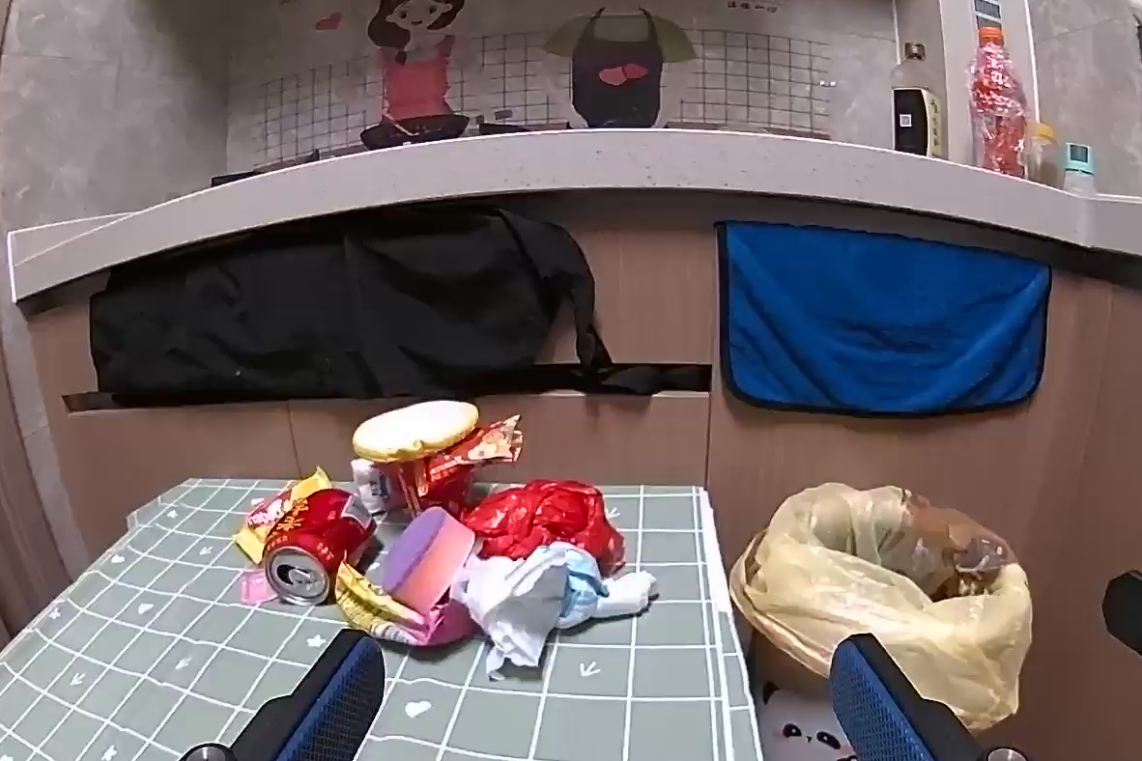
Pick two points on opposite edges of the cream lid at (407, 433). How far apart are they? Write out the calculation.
Real size ≈ 10.7 cm
Endpoints: (353, 449), (479, 414)
Apparent size = √((479 - 353)² + (449 - 414)²) = 131 px
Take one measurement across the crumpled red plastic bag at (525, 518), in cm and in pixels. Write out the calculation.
Real size ≈ 11.2 cm
Endpoints: (464, 511), (616, 530)
Apparent size = √((616 - 464)² + (530 - 511)²) = 153 px
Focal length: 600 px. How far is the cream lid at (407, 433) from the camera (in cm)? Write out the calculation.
Depth = focal length · real size / apparent size = 600 · 10.7 / 131 = 49.0 cm
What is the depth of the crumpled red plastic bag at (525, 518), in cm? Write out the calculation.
Depth = focal length · real size / apparent size = 600 · 11.2 / 153 = 43.9 cm
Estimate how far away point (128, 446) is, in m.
0.608
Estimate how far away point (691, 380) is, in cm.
55.0
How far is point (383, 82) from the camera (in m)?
0.919
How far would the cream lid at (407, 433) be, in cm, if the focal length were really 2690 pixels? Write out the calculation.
Depth = focal length · real size / apparent size = 2690 · 10.7 / 131 = 219.7 cm
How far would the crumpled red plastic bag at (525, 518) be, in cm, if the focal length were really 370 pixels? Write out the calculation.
Depth = focal length · real size / apparent size = 370 · 11.2 / 153 = 27.1 cm
